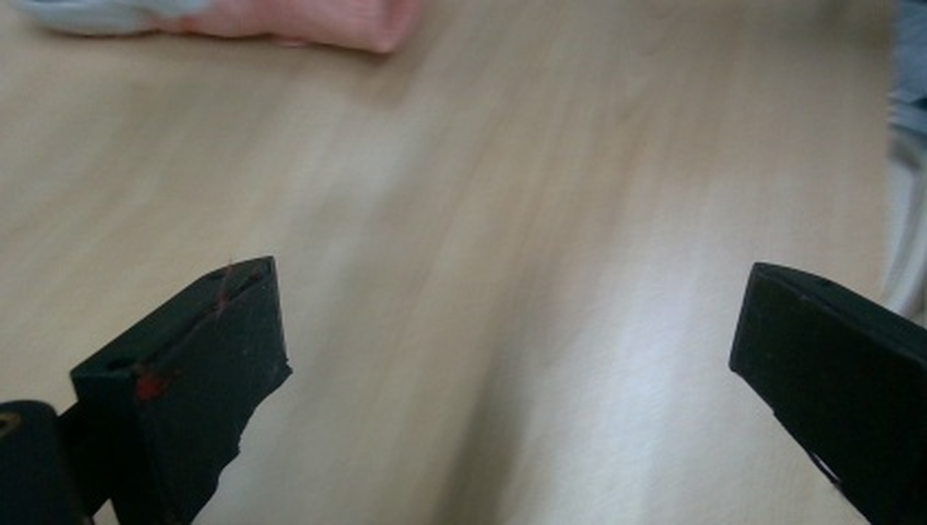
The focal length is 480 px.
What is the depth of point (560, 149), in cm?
22.1
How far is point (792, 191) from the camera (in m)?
0.217
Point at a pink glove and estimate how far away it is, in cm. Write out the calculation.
Pixel: (361, 25)
Edge pixels: (49, 26), (414, 26)
Size in pixels = 414 - 49 = 365 px
Actual size ~ 17.4 cm
Depth = focal length * actual size / size in pixels = 480 * 17.4 / 365 = 22.9 cm
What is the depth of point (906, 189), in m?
0.219
